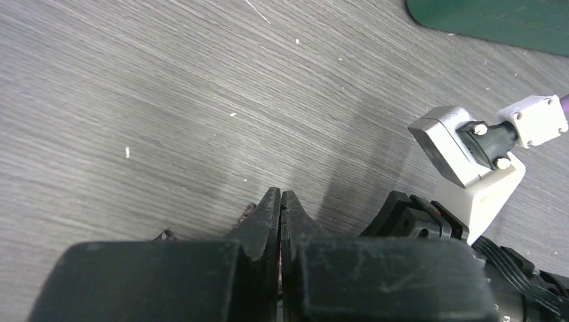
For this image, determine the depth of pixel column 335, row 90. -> 0.221 m
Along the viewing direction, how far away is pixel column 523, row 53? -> 0.288 m
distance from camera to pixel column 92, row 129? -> 0.170 m
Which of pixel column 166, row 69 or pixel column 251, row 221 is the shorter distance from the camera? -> pixel column 251, row 221
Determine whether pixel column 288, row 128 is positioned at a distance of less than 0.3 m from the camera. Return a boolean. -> true
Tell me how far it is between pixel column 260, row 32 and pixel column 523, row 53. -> 0.272 m
